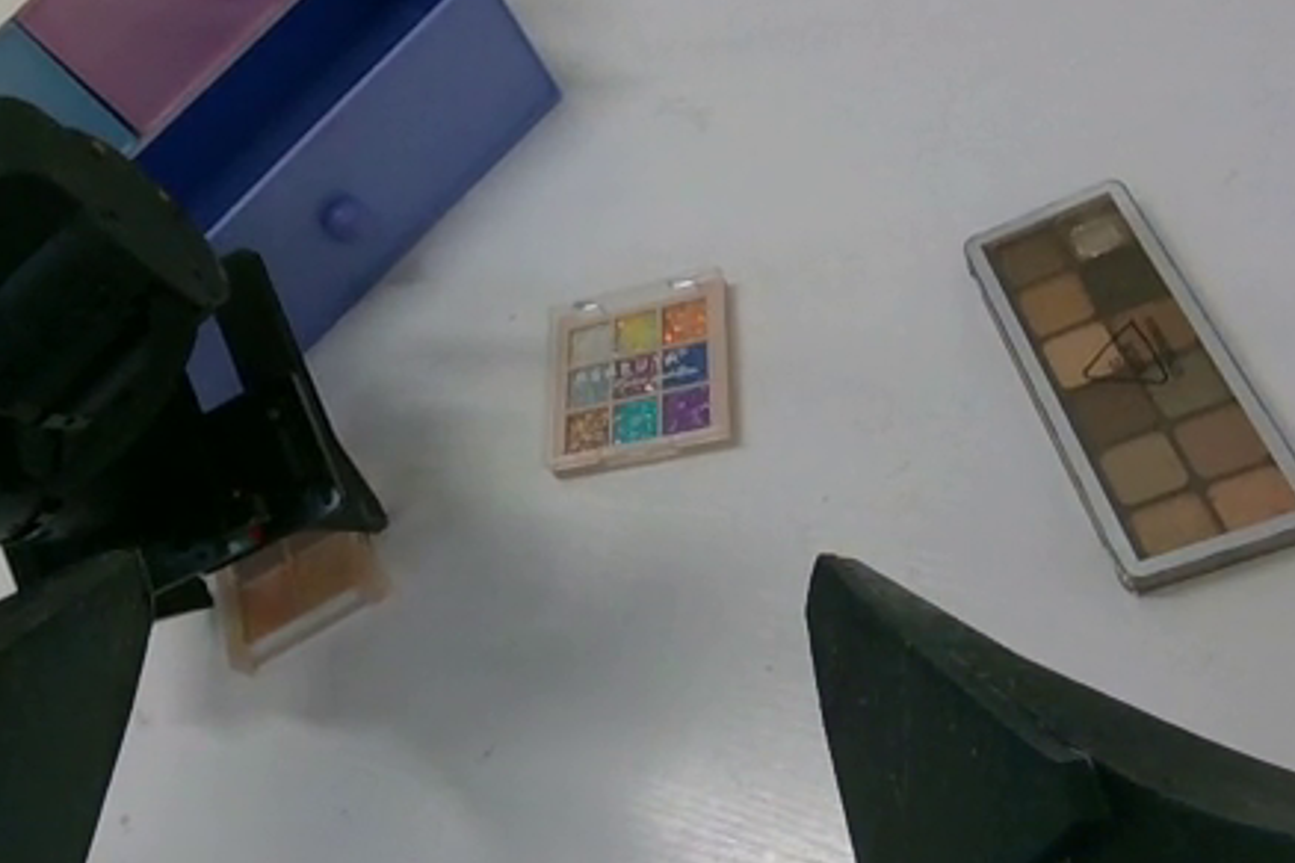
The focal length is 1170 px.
The span of the long eyeshadow palette seen at <1190, 480> from edge to edge is 5.3 centimeters.
The distance from the camera to the long eyeshadow palette seen at <1190, 480> is 32.0 centimeters.
The z-distance from the camera to the square palette seen at <640, 356> is 43.5 centimeters.
The distance separating the long eyeshadow palette seen at <1190, 480> and the square palette seen at <640, 356> is roughly 18.7 centimeters.
